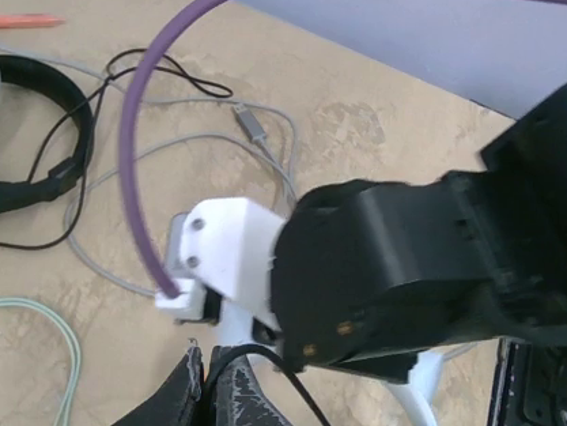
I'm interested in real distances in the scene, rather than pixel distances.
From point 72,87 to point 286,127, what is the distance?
21.7 cm

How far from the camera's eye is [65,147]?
54.5 cm

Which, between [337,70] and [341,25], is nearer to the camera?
[337,70]

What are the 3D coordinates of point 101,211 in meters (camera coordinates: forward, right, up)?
(0.527, -0.167, 0.001)

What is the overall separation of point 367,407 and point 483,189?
0.33 metres

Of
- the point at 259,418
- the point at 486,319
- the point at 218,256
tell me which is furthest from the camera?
the point at 218,256

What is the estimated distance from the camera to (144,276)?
506mm

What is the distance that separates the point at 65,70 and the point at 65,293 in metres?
0.24

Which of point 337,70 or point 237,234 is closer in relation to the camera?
point 237,234

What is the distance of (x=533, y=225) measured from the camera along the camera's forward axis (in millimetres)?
209

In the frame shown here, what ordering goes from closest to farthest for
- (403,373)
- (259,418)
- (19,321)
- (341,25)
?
(259,418), (403,373), (19,321), (341,25)

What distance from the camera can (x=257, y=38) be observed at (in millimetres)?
681

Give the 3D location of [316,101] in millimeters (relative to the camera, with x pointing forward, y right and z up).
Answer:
(656, 35, 121)

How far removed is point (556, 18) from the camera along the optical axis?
650 mm

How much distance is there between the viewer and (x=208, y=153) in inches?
23.11

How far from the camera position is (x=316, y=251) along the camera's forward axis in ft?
0.67

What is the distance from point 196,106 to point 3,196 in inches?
8.83

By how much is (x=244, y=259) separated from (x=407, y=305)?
98mm

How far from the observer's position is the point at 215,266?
27.2 cm

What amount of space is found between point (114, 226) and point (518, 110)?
515 mm

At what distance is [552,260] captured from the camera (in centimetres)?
20.4

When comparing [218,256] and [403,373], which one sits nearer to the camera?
[218,256]

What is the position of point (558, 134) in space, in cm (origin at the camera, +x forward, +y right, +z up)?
(20.1, 9.1, 2.6)
